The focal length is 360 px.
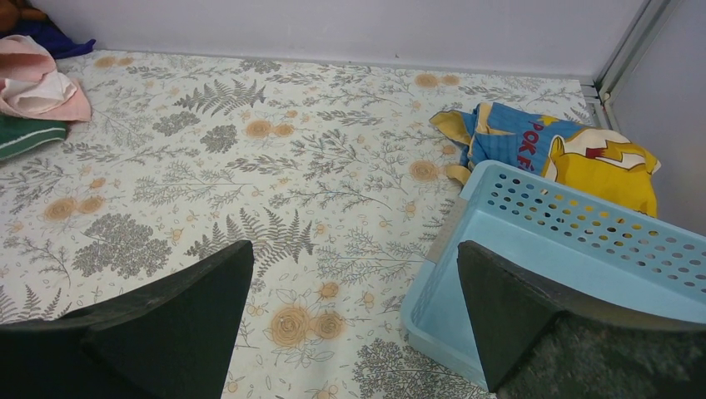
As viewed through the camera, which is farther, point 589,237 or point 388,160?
point 388,160

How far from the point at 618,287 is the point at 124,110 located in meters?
0.750

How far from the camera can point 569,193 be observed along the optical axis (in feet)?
1.188

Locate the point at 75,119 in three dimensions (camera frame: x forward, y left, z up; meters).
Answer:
(0.580, 0.457, 0.138)

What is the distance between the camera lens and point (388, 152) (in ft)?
1.705

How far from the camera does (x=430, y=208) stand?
0.460 metres

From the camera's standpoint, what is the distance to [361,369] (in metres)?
0.353

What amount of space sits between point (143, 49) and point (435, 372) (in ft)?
2.593

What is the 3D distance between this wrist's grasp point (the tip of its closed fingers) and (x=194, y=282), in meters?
0.068

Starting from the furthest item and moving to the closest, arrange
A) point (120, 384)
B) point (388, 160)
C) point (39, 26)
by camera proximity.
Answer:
point (39, 26), point (388, 160), point (120, 384)

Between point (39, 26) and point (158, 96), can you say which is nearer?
point (158, 96)

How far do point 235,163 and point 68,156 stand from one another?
10.36 inches

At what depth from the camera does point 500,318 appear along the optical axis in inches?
4.10

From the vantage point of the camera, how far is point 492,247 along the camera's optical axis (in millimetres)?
423

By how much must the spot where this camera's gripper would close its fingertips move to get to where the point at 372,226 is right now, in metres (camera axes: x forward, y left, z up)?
(0.299, -0.021, -0.010)

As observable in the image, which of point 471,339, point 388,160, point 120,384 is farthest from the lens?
point 388,160

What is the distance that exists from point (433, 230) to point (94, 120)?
57.3 cm

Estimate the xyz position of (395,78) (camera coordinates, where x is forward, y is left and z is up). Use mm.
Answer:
(620, -67, 217)

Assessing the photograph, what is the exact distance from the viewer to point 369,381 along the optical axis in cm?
34.7

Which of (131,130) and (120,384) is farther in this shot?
(131,130)

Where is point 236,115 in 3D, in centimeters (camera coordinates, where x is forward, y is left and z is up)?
(58.1, 19.3, 14.4)

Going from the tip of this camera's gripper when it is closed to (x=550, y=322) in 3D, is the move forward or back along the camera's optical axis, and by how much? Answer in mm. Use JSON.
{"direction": "back", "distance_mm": 72}

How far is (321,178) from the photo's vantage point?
49.7 cm

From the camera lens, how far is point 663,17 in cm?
50.2

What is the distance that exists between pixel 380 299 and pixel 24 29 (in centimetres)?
83.9

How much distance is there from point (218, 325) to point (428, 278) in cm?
23.2

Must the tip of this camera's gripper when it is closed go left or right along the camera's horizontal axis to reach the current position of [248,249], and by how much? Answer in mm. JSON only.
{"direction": "left", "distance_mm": 42}
